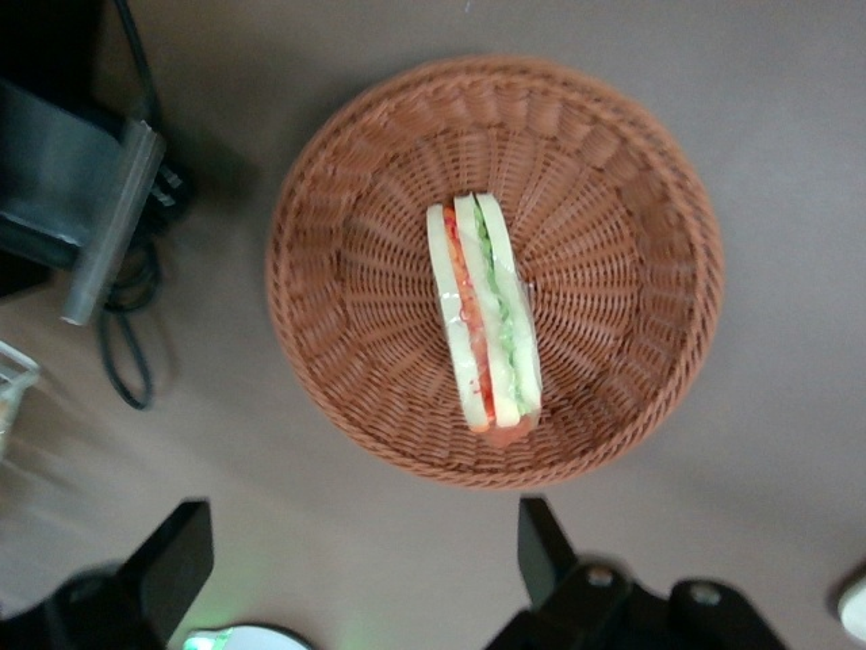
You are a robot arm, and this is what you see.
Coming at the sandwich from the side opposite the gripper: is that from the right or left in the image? right
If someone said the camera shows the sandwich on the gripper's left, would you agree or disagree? disagree
